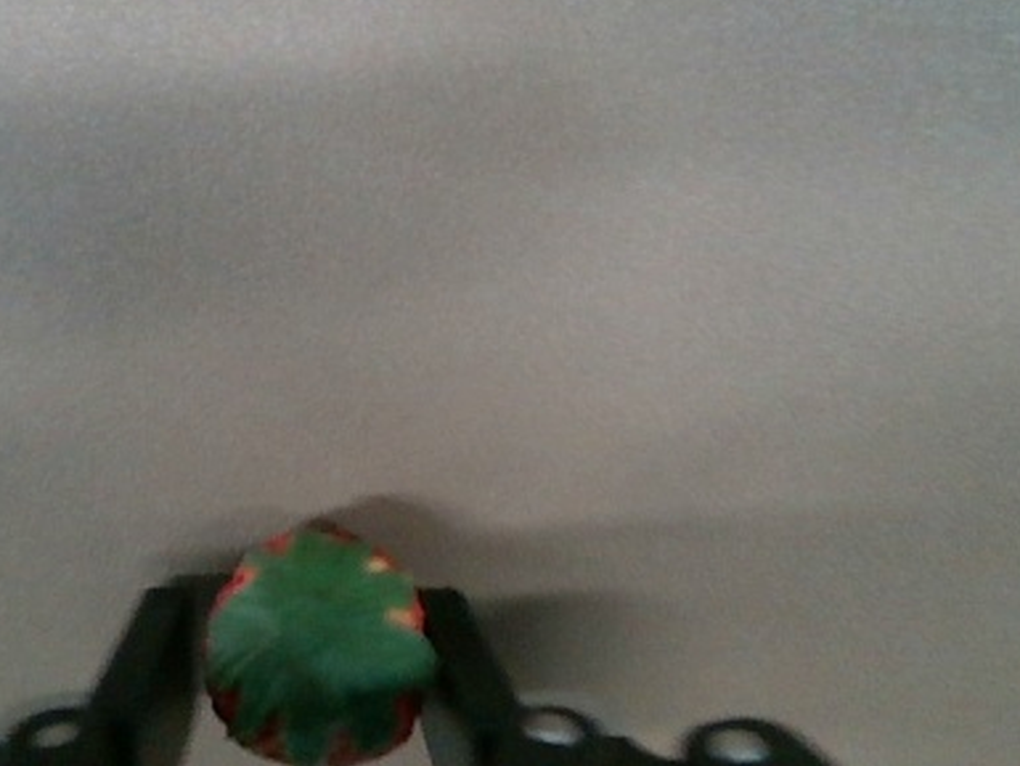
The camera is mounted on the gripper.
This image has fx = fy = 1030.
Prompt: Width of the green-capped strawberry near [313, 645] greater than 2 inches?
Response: No

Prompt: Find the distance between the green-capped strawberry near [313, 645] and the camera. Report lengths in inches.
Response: 5.2

